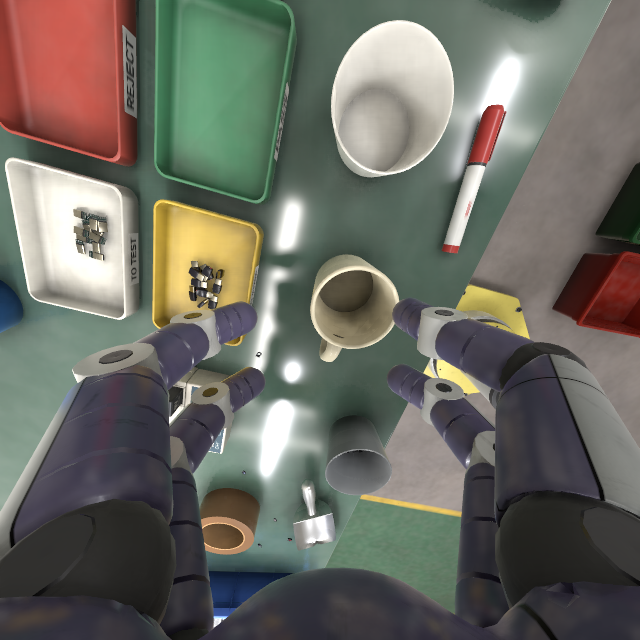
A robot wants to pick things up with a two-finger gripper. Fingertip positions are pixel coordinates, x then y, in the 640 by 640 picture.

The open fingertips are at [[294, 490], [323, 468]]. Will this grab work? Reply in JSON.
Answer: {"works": true}

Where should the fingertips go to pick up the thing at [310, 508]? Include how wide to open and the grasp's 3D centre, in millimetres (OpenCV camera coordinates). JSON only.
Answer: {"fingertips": [[299, 489], [321, 487]], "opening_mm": 38, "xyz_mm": [-17, 304, 438]}

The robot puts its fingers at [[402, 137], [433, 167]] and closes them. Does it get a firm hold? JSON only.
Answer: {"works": true}

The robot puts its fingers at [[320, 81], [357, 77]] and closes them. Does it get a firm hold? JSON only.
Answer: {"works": false, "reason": "finger_hits_object"}

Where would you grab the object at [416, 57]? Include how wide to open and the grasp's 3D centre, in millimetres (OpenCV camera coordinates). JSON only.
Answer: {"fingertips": [[395, 97], [421, 18]], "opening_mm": 50, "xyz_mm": [71, -210, 197]}

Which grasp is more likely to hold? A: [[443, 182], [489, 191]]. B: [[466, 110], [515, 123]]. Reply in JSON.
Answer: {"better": "A", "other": "off_balance"}

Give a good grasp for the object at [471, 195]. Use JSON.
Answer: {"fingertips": [[449, 183], [483, 188]]}

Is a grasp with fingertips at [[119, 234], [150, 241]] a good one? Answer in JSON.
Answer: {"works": true}

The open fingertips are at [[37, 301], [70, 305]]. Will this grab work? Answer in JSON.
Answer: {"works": false, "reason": "finger_hits_object"}

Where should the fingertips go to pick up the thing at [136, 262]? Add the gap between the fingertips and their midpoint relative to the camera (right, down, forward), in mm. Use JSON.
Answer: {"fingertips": [[119, 239], [151, 245]], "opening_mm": 36, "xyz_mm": [-212, -89, 280]}

